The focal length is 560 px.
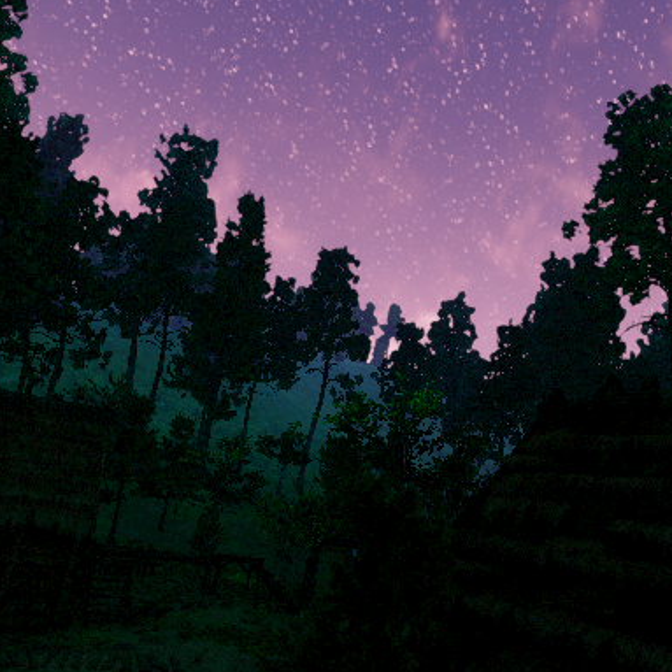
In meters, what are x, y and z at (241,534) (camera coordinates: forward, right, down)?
(48.61, -8.10, 16.71)

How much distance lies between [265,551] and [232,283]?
31.8 metres

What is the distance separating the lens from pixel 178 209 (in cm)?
6330

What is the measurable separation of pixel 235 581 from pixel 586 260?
195 ft

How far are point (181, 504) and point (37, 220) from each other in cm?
2920

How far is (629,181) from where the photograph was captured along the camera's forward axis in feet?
204

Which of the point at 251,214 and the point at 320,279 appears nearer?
the point at 251,214

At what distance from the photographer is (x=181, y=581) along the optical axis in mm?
28637

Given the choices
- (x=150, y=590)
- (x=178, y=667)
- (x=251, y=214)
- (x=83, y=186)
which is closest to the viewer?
(x=178, y=667)

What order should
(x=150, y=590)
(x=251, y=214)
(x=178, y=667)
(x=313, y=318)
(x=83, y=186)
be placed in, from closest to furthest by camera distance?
(x=178, y=667), (x=150, y=590), (x=83, y=186), (x=251, y=214), (x=313, y=318)

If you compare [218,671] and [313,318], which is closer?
[218,671]

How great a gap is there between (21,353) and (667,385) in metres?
74.1

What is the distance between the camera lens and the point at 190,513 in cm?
4972

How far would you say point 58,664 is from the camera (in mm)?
16298

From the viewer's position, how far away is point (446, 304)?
78780 millimetres

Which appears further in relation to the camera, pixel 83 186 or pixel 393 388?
pixel 393 388

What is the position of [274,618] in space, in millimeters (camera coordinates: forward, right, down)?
(25261, -2714, 12305)

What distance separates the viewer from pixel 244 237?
63.8 m

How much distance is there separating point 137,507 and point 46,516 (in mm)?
30347

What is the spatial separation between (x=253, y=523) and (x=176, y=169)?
4349cm

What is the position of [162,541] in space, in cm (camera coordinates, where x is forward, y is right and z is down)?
(4051, -1233, 1442)

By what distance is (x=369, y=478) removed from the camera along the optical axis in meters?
6.41

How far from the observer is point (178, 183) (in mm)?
72642
